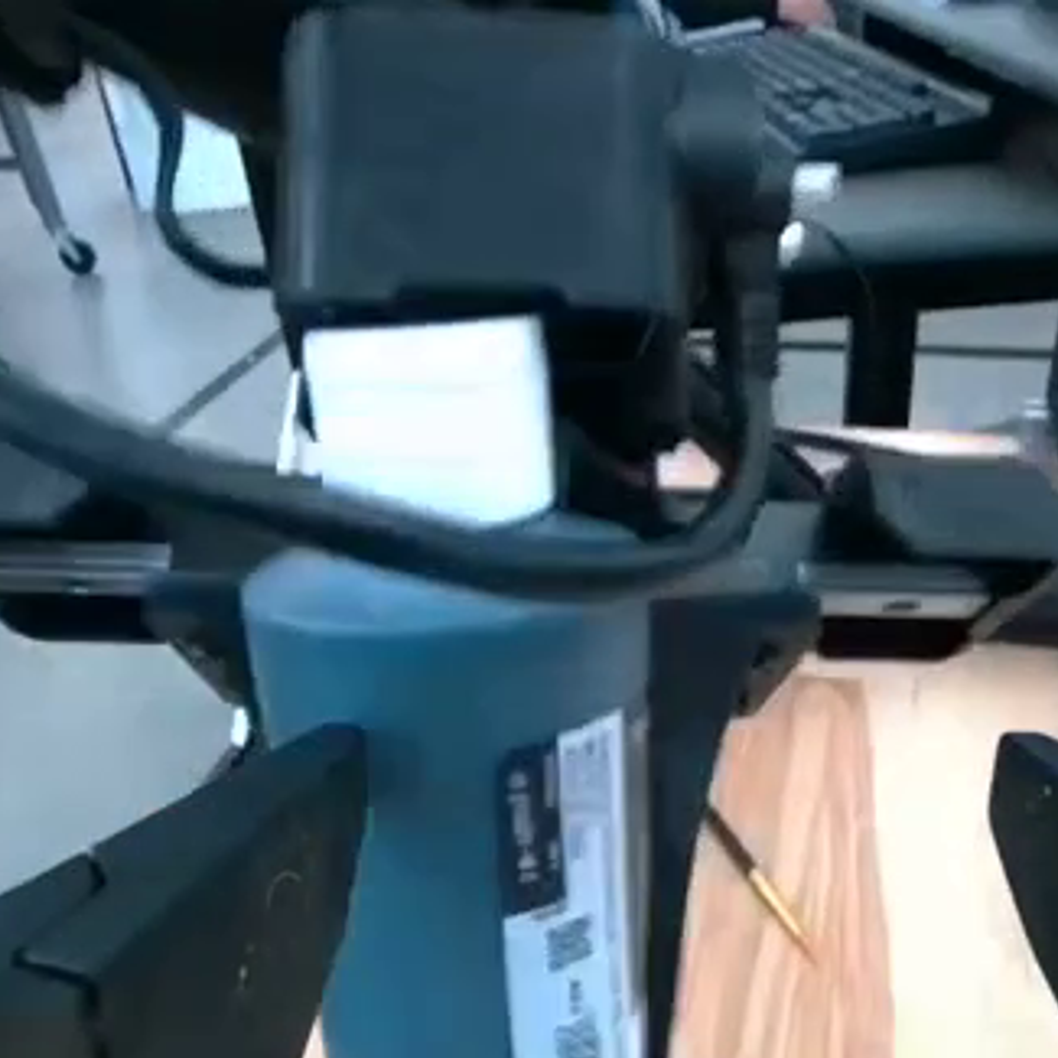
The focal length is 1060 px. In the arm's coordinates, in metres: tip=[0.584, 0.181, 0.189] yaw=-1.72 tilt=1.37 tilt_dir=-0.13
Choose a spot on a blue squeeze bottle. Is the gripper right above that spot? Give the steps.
Blue squeeze bottle: at (502, 880)
Spot straight below the gripper: below the image
Gap right in the image ≈ -0.022 m
Gap up in the image ≈ 0.005 m
Image right, in the arm's axes = (cos(yaw), sin(yaw)) = (cos(-1.72), sin(-1.72)) = (-0.149, -0.989)
Image up, in the arm's axes = (-sin(yaw), cos(yaw)) = (0.989, -0.149)
Move = gap right × image right + gap up × image up = -0.022 × (-0.149, -0.989) + 0.005 × (0.989, -0.149) = (0.008, 0.021) m
Goal = tip + move = (0.584, 0.181) + (0.008, 0.021) = (0.592, 0.202) m
Distance to move = √(0.008² + 0.021²) = 0.022 m
Lined up (within 0.02 m)? 0.022 ≥ 0.02, so no
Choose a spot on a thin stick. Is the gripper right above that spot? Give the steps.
Thin stick: at (763, 880)
Spot straight below the gripper: below the image
Gap right in the image ≈ 0.030 m
Gap up in the image ≈ 0.156 m
Image right, in the arm's axes = (cos(yaw), sin(yaw)) = (cos(-1.72), sin(-1.72)) = (-0.149, -0.989)
Image up, in the arm's axes = (-sin(yaw), cos(yaw)) = (0.989, -0.149)
Move = gap right × image right + gap up × image up = 0.030 × (-0.149, -0.989) + 0.156 × (0.989, -0.149) = (0.150, -0.053) m
Goal = tip + move = (0.584, 0.181) + (0.150, -0.053) = (0.734, 0.128) m
Distance to move = √(0.150² + (-0.053)²) = 0.159 m
Lined up (within 0.02 m)? 0.159 ≥ 0.02, so no
